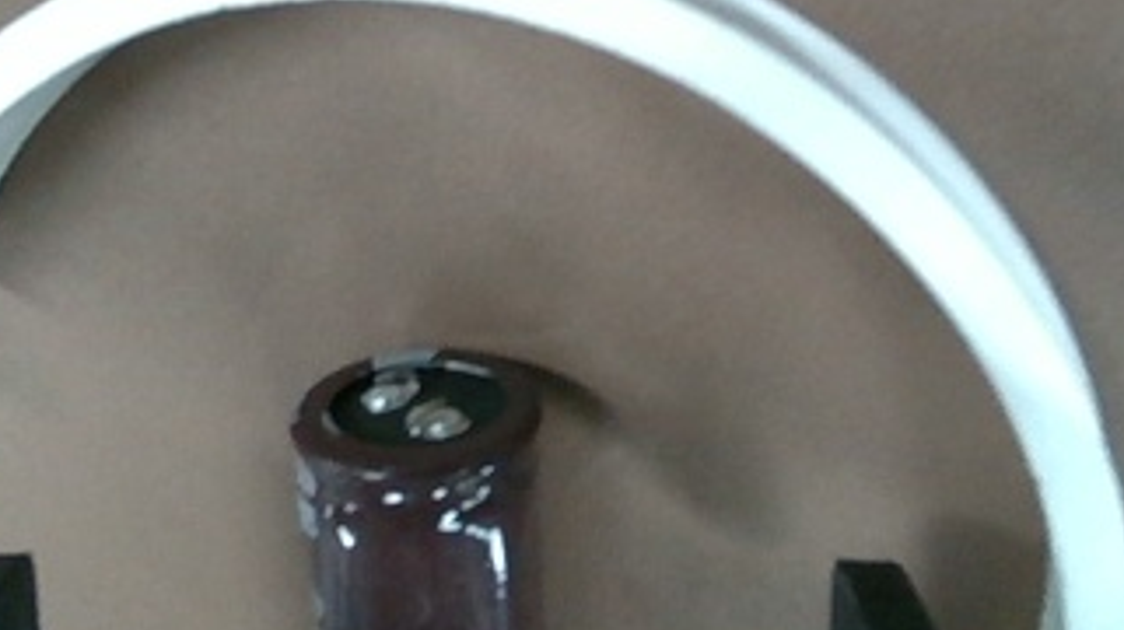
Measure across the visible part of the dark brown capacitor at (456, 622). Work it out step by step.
Physical span ≈ 2.6 cm
Opposite edges: (321, 626), (538, 620)
Span in the image = √((538 - 321)² + (626 - 620)²) = 217 px
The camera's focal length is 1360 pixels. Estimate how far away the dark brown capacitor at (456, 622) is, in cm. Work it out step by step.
Distance = focal length · physical span / span in the image = 1360 · 2.6 / 217 = 16.3 cm
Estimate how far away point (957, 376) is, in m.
0.16
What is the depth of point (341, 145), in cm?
17.0
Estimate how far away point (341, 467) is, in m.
0.15
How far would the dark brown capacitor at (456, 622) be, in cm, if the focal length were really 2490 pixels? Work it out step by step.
Distance = focal length · physical span / span in the image = 2490 · 2.6 / 217 = 29.8 cm
